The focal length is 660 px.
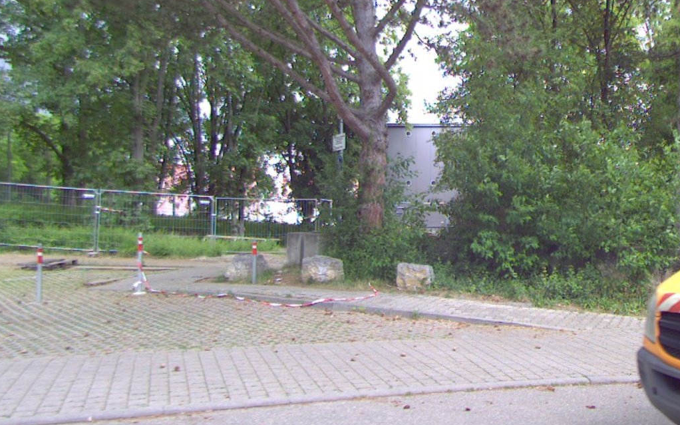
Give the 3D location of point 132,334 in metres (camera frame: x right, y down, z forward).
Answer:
(-2.48, 1.45, 8.56)

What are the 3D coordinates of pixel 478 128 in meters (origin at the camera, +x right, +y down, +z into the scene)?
(2.88, -1.67, 13.28)

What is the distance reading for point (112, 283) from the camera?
13.0 meters

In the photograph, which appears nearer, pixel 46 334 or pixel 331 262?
pixel 46 334

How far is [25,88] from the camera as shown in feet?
72.9

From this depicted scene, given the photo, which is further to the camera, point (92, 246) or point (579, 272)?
point (92, 246)

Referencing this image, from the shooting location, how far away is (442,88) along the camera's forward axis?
71.1 feet

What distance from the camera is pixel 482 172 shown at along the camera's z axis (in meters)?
13.0

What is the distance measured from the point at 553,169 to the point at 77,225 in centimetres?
1604

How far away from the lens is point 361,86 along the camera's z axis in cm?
1451

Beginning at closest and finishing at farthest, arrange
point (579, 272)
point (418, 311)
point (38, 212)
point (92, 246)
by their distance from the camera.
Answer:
point (418, 311), point (579, 272), point (92, 246), point (38, 212)

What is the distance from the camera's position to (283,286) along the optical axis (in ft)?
38.5

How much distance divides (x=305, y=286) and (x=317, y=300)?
54 cm

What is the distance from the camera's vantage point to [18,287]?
1263 centimetres

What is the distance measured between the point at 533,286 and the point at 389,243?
124 inches

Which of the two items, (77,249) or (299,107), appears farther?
(299,107)

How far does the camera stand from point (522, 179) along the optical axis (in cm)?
1252

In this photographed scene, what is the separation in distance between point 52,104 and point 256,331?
16.9 m

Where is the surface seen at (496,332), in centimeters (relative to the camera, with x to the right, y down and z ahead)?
(211, 156, 858)

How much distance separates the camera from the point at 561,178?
12.2m

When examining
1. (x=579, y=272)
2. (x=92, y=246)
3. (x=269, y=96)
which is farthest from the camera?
(x=269, y=96)

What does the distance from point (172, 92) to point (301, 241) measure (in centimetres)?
2825

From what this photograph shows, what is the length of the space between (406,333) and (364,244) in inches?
193
